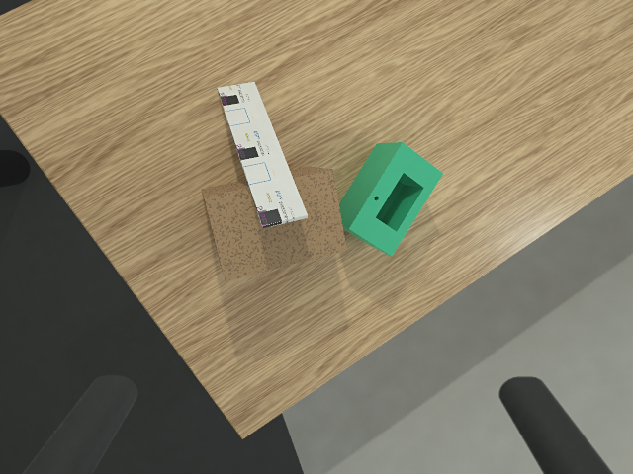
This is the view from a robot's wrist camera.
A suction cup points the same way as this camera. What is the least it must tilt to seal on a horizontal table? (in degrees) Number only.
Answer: 19
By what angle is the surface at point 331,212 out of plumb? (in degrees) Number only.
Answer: 90
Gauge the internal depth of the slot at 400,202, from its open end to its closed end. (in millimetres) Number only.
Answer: 50
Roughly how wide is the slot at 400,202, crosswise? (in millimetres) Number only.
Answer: 32
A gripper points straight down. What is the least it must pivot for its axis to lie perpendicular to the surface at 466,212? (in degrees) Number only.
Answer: 0
